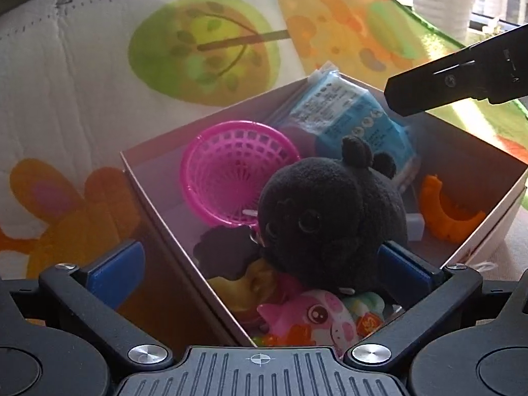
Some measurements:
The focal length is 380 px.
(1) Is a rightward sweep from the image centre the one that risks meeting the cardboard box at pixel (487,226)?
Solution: Yes
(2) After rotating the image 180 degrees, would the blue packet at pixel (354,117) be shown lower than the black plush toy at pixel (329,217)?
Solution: Yes
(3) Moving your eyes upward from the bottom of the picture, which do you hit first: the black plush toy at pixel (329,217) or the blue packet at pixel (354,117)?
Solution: The black plush toy
